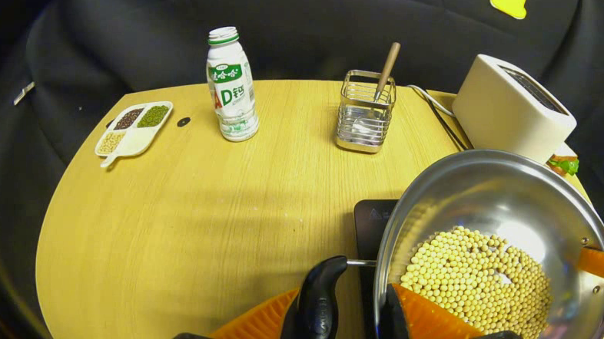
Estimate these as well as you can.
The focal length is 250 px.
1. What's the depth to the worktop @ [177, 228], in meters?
0.283
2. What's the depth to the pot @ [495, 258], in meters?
0.167
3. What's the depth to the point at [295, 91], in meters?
0.498
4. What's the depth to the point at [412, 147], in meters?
0.363
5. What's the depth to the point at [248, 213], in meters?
0.296
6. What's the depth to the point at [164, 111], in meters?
0.437
